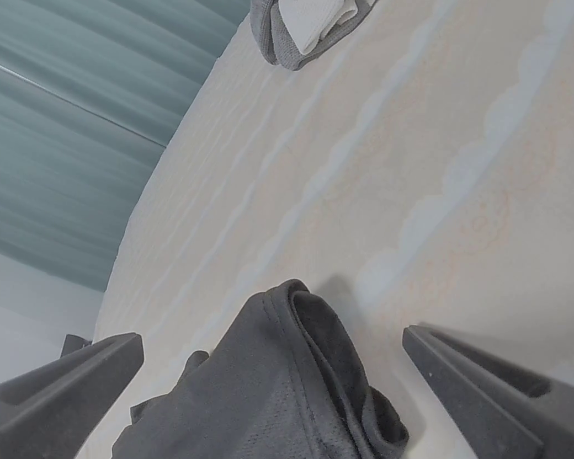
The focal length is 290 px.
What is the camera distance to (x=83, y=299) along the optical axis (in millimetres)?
2122

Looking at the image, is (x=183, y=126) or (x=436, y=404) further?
(x=183, y=126)

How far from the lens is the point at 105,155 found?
1.477 m

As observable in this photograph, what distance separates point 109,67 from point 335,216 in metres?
1.588

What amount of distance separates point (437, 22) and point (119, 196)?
6.423 feet

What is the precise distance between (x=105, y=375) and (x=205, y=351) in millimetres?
160

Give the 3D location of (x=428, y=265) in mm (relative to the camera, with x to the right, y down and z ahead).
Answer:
(54, 15, 105)

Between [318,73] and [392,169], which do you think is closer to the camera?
[392,169]

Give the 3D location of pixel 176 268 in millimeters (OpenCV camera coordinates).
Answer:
(-141, 53, 357)

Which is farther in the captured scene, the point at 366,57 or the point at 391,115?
the point at 366,57

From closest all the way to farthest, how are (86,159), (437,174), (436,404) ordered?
(436,404) → (437,174) → (86,159)

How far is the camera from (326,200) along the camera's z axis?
16.7cm

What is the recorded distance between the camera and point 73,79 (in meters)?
1.132

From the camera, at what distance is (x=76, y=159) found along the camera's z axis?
4.725 ft

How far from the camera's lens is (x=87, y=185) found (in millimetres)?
1579

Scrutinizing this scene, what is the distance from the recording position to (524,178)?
0.082m

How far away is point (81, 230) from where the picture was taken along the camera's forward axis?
1800 millimetres

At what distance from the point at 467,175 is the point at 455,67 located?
0.061m

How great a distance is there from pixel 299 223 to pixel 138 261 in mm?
582

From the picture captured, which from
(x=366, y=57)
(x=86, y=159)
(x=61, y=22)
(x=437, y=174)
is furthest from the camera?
(x=86, y=159)

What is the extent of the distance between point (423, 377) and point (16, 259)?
290.9 cm

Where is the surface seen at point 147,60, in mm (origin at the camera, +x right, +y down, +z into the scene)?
(-703, -842, 1190)

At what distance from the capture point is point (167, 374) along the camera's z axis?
26.5cm
